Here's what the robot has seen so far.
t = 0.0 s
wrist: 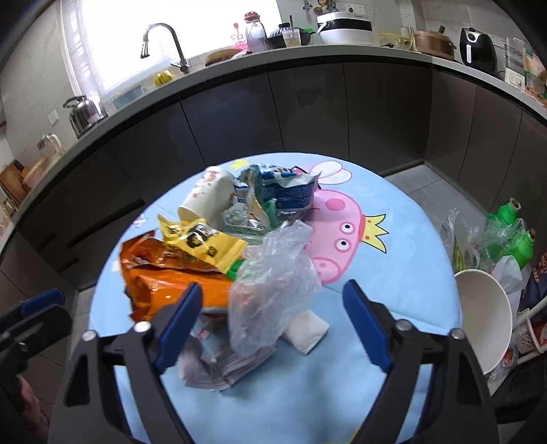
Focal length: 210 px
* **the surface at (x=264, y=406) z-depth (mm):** 140
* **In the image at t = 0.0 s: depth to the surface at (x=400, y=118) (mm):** 909
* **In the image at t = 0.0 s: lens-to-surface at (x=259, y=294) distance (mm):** 108
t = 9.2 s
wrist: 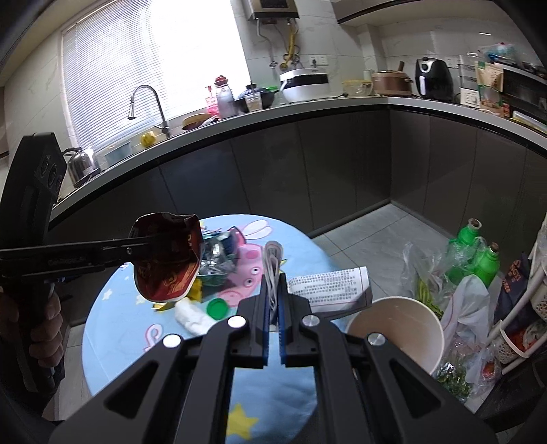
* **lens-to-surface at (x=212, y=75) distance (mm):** 1122
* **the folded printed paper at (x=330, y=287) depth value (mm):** 141
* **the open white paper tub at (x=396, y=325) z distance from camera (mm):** 376
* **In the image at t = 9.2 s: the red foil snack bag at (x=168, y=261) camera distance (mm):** 167
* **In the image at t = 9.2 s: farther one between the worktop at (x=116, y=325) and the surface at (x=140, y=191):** surface at (x=140, y=191)
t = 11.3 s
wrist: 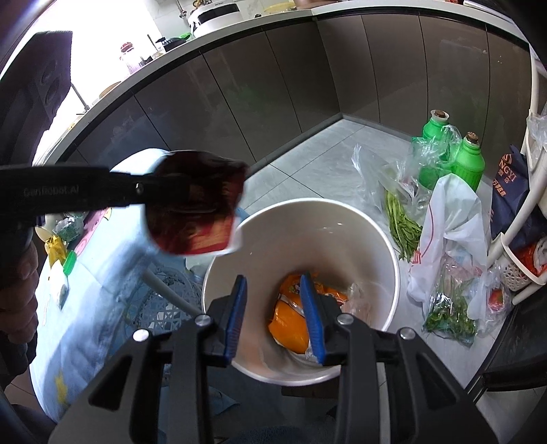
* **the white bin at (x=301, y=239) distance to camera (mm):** 289
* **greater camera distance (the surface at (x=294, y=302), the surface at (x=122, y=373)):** surface at (x=294, y=302)
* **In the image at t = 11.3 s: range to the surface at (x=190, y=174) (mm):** 130
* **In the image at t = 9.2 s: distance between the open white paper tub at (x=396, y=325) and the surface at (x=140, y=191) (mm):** 1060
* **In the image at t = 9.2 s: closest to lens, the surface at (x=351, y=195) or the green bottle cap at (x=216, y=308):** green bottle cap at (x=216, y=308)
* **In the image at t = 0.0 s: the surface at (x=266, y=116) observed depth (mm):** 756
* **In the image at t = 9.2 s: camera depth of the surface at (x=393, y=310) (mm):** 366
